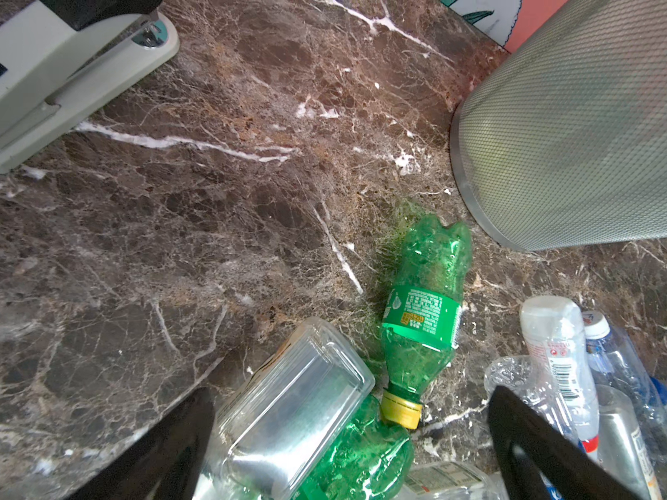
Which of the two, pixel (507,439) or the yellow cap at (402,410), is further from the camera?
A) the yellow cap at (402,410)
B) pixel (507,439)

A

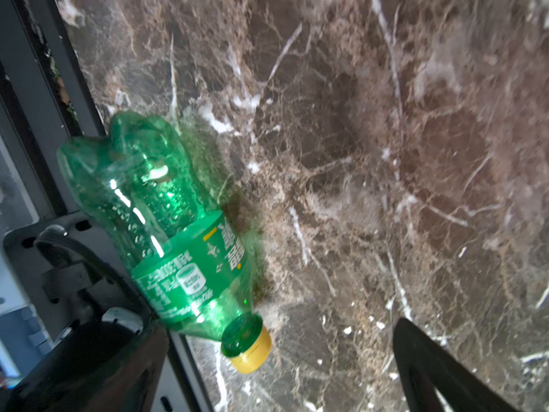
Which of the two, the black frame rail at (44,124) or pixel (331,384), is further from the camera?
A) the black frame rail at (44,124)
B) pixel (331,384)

B

